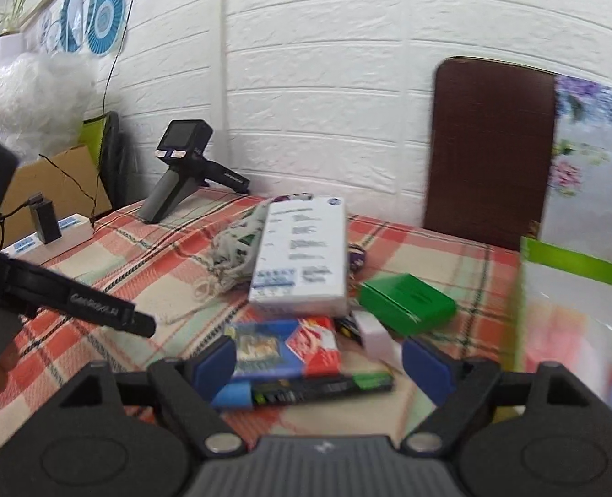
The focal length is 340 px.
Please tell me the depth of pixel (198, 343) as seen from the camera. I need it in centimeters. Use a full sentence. The distance from the camera to pixel (198, 343) is 26.4 cm.
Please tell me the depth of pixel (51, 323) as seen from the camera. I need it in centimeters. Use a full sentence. The distance from the camera to pixel (51, 323) is 26.8 cm.
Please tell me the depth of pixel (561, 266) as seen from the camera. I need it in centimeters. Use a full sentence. The distance from the camera to pixel (561, 266) is 25.2 cm.
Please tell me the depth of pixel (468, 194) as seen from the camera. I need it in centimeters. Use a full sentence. The distance from the camera to pixel (468, 194) is 42.1 cm.
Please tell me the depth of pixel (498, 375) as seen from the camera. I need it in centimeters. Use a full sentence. The distance from the camera to pixel (498, 375) is 7.6 cm.
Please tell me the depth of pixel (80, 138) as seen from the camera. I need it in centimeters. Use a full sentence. The distance from the camera to pixel (80, 138) is 69.4 cm.
